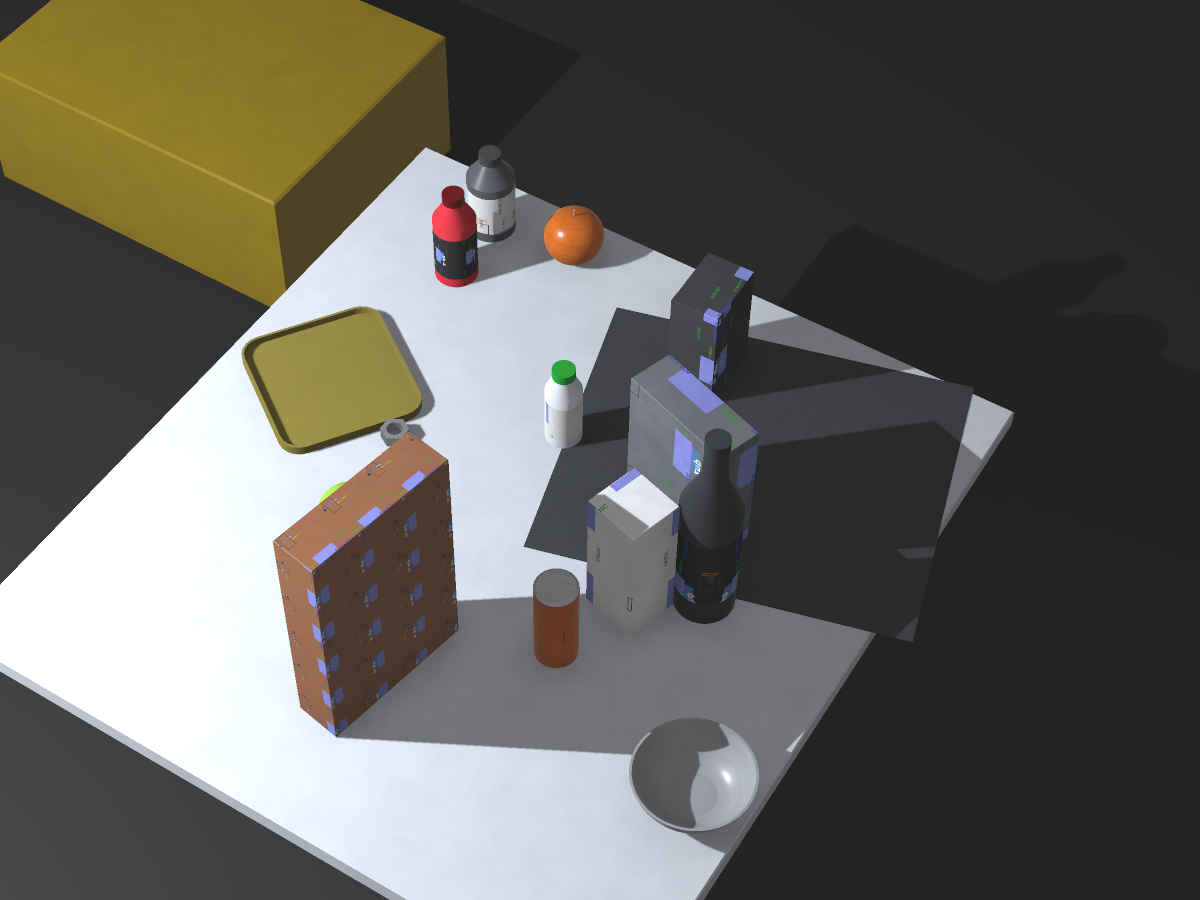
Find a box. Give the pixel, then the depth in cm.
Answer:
[369,582], 235.8 cm

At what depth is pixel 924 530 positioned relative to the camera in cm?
269.9

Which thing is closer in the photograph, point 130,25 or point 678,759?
point 678,759

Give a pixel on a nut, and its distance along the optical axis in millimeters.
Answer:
[391,427], 2779 millimeters

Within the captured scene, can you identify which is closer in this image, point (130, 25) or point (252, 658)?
point (252, 658)

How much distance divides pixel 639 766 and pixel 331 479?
57.2 cm

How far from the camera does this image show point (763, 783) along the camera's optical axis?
8.110 feet

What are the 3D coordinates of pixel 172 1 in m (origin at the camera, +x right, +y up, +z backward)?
(-0.746, 0.783, -3.826)

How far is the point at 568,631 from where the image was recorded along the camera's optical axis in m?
2.507

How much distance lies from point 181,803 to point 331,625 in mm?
909

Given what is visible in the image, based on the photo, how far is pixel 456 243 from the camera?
9.445ft

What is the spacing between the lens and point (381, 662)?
8.152 feet

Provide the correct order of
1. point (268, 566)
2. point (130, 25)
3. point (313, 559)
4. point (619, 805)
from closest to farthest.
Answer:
point (313, 559), point (619, 805), point (268, 566), point (130, 25)

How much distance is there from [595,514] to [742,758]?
31.9cm

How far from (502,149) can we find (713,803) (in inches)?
72.35

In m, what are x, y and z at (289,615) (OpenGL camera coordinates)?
(-0.336, -0.179, -2.369)

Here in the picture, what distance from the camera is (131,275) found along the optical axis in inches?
149.00

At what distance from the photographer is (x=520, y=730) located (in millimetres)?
2510

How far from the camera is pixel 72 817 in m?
3.120
